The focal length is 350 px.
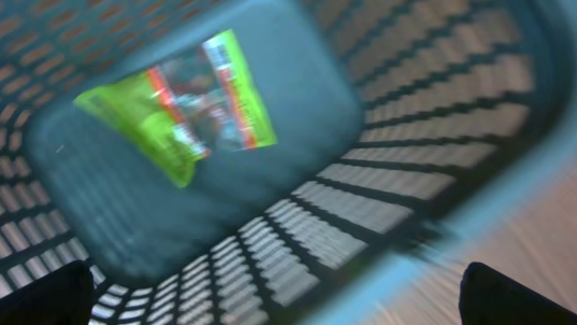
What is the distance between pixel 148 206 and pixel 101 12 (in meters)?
0.205

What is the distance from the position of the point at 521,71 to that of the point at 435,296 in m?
0.351

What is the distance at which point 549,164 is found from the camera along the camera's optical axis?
195 mm

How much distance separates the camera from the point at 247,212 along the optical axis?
404mm

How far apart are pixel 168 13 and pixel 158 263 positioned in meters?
0.270

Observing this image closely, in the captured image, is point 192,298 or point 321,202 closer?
point 192,298

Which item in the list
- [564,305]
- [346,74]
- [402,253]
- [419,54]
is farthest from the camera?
[564,305]

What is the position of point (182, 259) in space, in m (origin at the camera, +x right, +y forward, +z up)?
(-0.120, 0.389, -0.110)

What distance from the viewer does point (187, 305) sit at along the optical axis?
10.51 inches

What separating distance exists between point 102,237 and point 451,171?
35.5cm

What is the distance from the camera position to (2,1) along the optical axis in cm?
22.8

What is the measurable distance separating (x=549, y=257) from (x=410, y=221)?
45.9cm

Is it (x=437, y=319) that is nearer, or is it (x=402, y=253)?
(x=402, y=253)

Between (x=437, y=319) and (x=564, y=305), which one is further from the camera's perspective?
(x=564, y=305)

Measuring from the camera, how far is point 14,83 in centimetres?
29.7

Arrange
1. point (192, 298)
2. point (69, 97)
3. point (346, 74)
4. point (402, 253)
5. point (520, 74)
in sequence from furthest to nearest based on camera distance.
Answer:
point (346, 74) → point (69, 97) → point (192, 298) → point (520, 74) → point (402, 253)

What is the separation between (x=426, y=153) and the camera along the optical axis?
273 mm

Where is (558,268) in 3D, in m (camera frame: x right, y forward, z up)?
(0.394, 0.526, -0.155)

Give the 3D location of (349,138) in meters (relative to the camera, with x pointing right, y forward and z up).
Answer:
(0.075, 0.433, 0.030)

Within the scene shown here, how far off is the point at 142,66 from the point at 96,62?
0.051 metres

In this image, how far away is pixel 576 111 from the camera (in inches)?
7.86

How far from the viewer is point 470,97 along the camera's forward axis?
0.275m

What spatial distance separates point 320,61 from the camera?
432 millimetres
